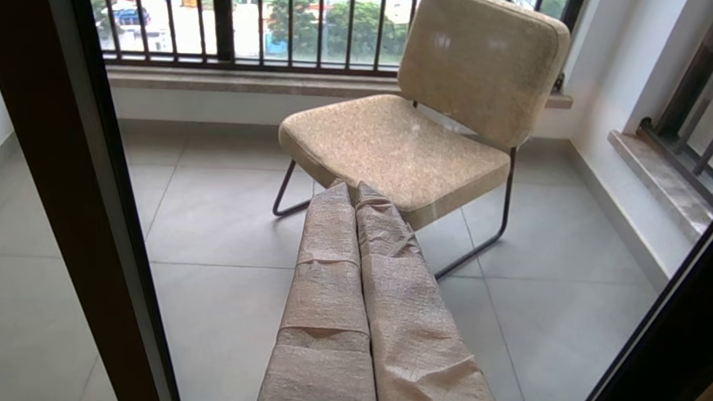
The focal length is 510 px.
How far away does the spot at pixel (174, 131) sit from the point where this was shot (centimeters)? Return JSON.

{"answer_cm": 223.6}

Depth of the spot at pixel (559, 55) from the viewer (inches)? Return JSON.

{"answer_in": 58.0}

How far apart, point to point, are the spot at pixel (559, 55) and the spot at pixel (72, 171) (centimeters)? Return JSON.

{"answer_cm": 130.4}

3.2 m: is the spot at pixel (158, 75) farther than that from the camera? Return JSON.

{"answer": false}

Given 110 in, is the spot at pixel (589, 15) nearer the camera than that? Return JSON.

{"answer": true}

